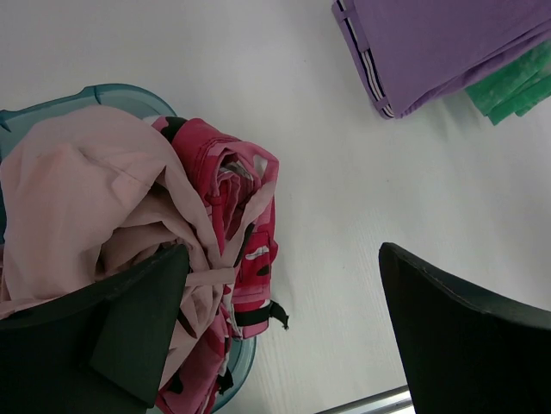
Where along the depth axis is the spot at pixel [176, 171], counting from the camera? Tell me briefly.
Around 20.3 cm.
Which one is closer to the lens, the spot at pixel [474, 156] or the spot at pixel [34, 266], in this image? Tell me briefly.
Looks like the spot at pixel [34, 266].
How far does the camera sit from the spot at pixel [96, 385]? Tell me briefly.
Approximately 7.9 cm.
what depth is the spot at pixel [44, 37] at
Tell me briefly.
Close to 45.6 cm.
the depth at the spot at pixel [450, 247]? Tell me briefly.
It's 47.6 cm away.
I want to know how far the spot at pixel [44, 37] is from the spot at pixel [96, 385]. Tell me briefly.
I'd say 54.5 cm.
How far away does the spot at pixel [153, 67] sit from the point where this was shot? Tell me briefly.
Somewhere near 46.7 cm.
